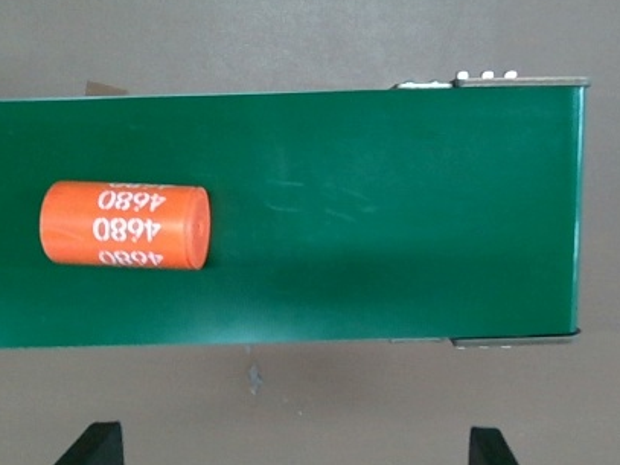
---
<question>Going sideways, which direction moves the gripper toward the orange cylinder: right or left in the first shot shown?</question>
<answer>left</answer>
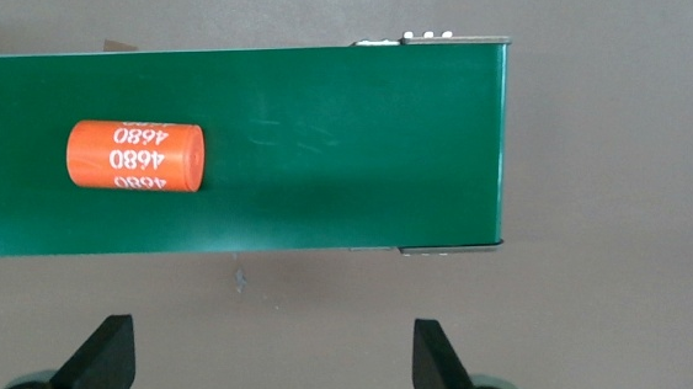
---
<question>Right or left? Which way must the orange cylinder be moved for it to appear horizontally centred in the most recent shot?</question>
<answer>right</answer>
